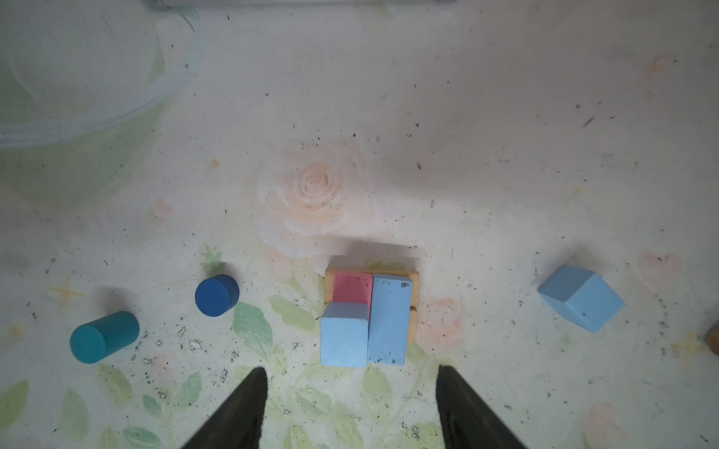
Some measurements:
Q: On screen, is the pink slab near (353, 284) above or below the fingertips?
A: Above
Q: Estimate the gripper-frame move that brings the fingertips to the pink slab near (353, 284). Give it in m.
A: 0.003 to the right, then 0.025 down, then 0.089 forward
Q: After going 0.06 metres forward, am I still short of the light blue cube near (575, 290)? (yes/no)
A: Yes
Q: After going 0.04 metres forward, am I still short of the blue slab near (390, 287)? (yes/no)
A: Yes
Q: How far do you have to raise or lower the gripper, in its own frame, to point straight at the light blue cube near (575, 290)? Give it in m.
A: 0.023 down
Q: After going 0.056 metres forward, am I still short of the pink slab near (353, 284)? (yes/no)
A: Yes
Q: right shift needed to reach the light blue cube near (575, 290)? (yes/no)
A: Yes
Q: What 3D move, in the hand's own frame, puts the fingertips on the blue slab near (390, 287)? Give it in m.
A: 0.030 to the right, then 0.026 down, then 0.087 forward
